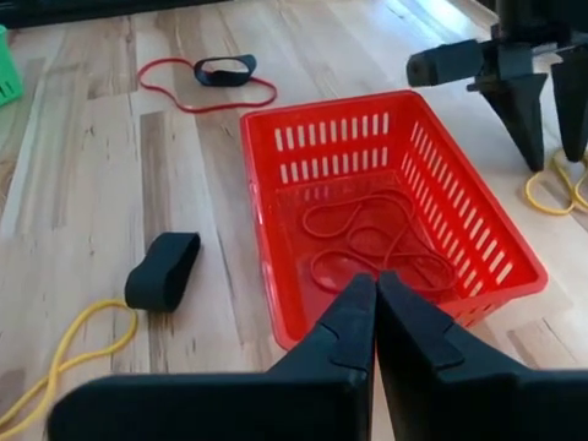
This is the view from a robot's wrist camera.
Tell me the distance from the viewpoint to the point at (205, 260). Use inches. Format: JSON
Answer:
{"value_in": 9.6}
I'd like to know which is nearer the camera: the point at (501, 249) or the point at (83, 375). Format: JSON
Answer:
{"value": "point at (501, 249)"}
dist the point at (205, 260) to the point at (572, 175), in inches? Format: JSON
Answer:
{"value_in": 10.2}
